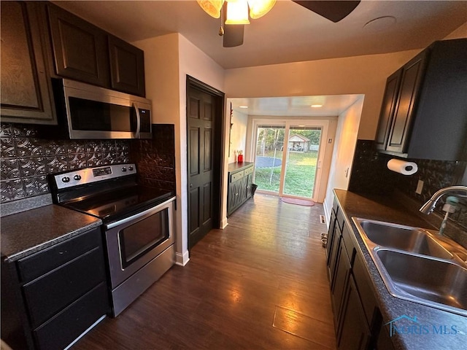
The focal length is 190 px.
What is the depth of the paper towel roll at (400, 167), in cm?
158.4
